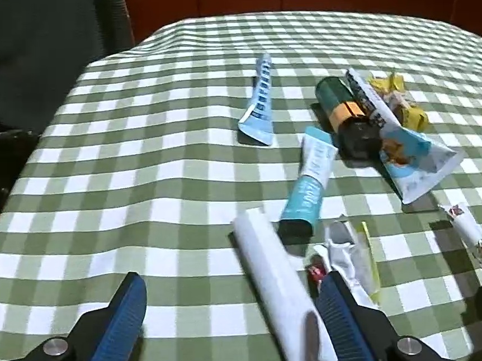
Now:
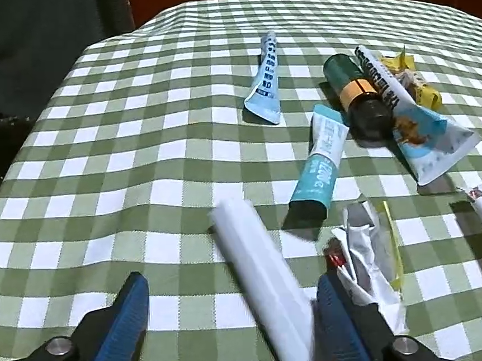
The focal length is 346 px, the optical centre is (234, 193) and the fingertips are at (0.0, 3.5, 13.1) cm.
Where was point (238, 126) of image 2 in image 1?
[233, 147]
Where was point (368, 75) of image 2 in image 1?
[357, 97]
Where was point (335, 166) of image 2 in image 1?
[323, 186]
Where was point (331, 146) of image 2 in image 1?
[320, 167]
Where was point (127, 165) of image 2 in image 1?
[128, 184]
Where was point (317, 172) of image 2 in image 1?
[305, 193]
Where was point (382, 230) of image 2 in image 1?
[362, 247]
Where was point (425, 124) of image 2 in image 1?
[410, 145]
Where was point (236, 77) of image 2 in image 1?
[231, 99]
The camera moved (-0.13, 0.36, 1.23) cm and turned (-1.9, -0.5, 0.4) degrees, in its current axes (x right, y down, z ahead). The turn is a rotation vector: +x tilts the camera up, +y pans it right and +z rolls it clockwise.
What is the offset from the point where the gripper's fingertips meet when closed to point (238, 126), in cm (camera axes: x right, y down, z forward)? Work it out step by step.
In image 1: (233, 147)
Lens distortion: small
Corrected for the turn = (233, 147) rotated by (1.9, 0.5, -0.4) degrees = (236, 135)
Disparity in y = 135 - 126 = 9 px, too small to triangulate
Depth by eye ≈ 19.2 cm
Right of the camera = (x - centre x) * depth / focal length = (238 - 234) * 19.2 / 346 = 0.2 cm
Down from the camera = (y - centre y) * depth / focal length = (126 - 193) * 19.2 / 346 = -3.7 cm
From the fingertips = (right, down, depth) - fingertips = (0.2, -3.7, 19.2) - (0.0, 3.5, 13.1) = (0.2, -7.2, 6.1) cm
Would the fingertips close on that exact spot? no
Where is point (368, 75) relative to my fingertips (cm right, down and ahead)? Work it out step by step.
In image 1: (357, 97)
Lens distortion: too large to triangulate
Depth by eye ≈ 19.0 cm
Right of the camera ≈ 8.2 cm
Down from the camera ≈ -7.2 cm
From the fingertips = (right, down, depth) - fingertips = (8.2, -7.2, 19.0) - (0.0, 3.5, 13.1) = (8.2, -10.7, 5.9) cm
Would the fingertips close on that exact spot? no
